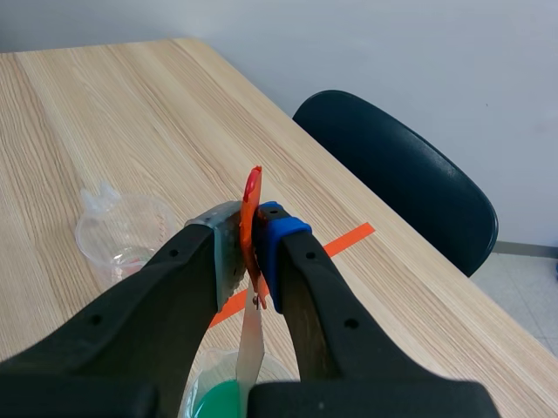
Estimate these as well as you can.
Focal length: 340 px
Question: Distance between the spot at pixel (64, 96) and the spot at pixel (72, 23) please
Give it in cm. Return JSON.
Answer: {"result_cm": 32.7}

Question: So which is further, the spot at pixel (229, 20) or the spot at pixel (45, 143)? Return JSON.
Answer: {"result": "spot at pixel (229, 20)"}

Question: Which is nearer to the camera, would you say: the spot at pixel (302, 318) or the spot at pixel (64, 96)? Return JSON.
Answer: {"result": "spot at pixel (302, 318)"}

Question: Straight-line distance, the spot at pixel (229, 20) to the spot at pixel (330, 274), in cm? Return JSON.
Answer: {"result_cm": 86.5}

Question: Range to the spot at pixel (72, 23), in cm? Return JSON.
Answer: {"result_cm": 78.3}

Question: Quick one: depth of the spot at pixel (375, 193), in cm? Return JSON.
Answer: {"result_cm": 62.3}

Question: Tell me how far into the scene the spot at pixel (330, 274) sits, measured from the camera. Give it in cm. Return JSON.
Answer: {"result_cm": 8.0}

